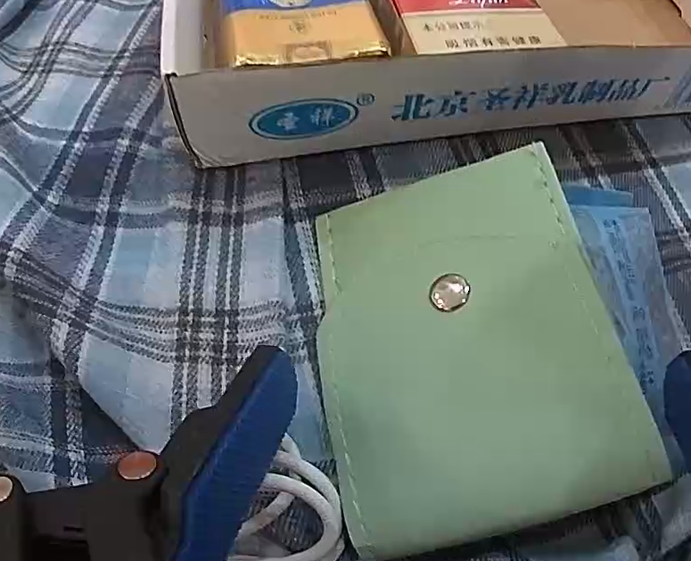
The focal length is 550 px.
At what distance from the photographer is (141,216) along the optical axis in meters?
0.16

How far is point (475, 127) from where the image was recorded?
0.17m

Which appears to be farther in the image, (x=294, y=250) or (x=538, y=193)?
(x=294, y=250)

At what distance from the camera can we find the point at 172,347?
0.465ft

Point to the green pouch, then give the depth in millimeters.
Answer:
(479, 370), 115 millimeters

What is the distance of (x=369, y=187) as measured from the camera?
16.7cm

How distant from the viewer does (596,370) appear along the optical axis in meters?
0.10

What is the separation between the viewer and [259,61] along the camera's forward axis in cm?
16.2

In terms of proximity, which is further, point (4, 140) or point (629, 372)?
point (4, 140)

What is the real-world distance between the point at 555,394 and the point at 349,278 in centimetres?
6.1

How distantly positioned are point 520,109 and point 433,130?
2.9cm

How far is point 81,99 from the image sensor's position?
0.18 meters

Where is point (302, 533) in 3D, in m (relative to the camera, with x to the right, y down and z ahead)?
(-0.012, 0.058, 0.118)

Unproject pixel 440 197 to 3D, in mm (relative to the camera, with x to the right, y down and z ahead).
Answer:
(25, -22, 142)

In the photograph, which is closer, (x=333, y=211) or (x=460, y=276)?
(x=460, y=276)

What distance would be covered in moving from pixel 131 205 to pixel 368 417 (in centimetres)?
9.8

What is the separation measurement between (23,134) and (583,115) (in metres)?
0.20

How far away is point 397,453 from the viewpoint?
0.11 m
